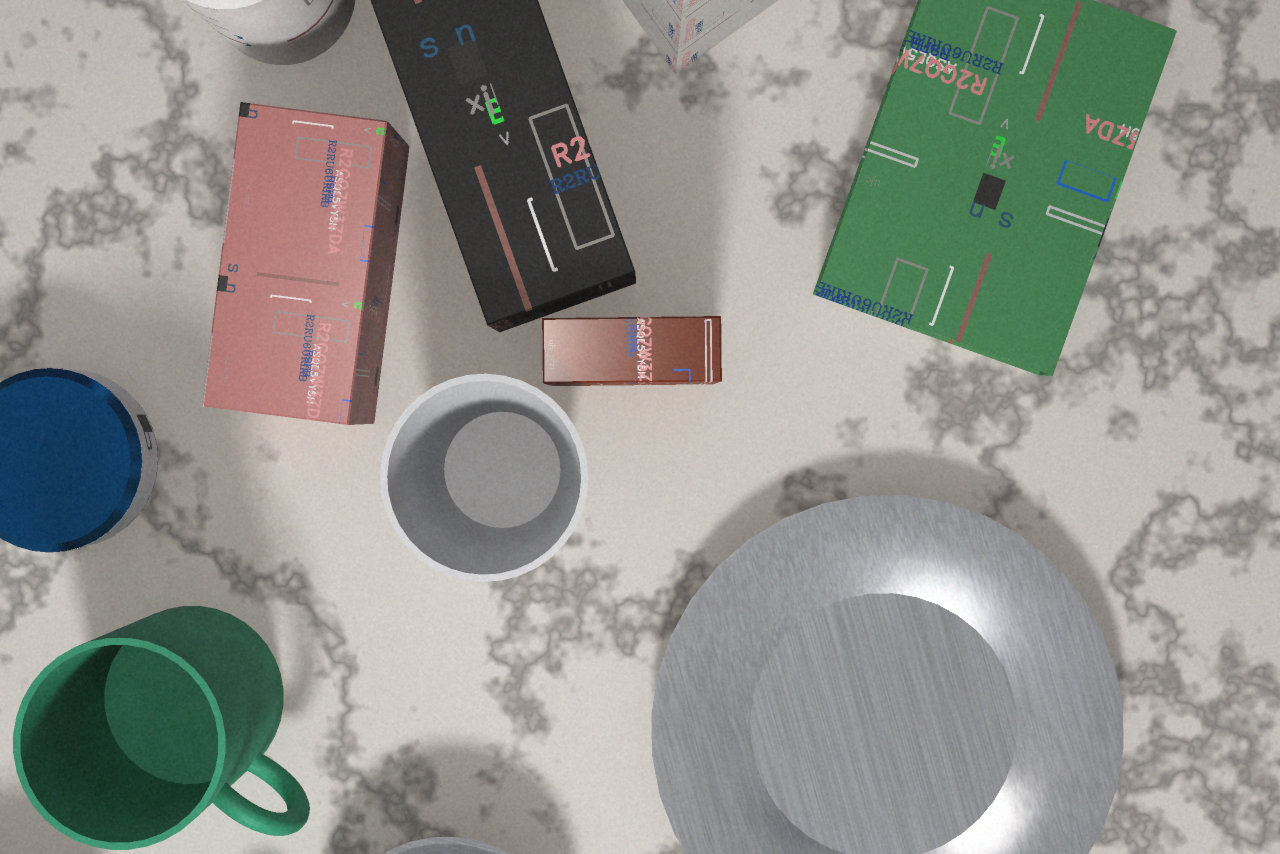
Could you estimate how far the plate at (887, 692) is from the camera in centimeters? Return JSON. Answer: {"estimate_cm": 81.5}
Find the depth of the box at (306, 265). (in centimeters) Return JSON. Answer: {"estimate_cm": 74.4}
What depth does the camera see the point at (378, 338) at in centimeters? Return JSON. Answer: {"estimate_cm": 79.7}
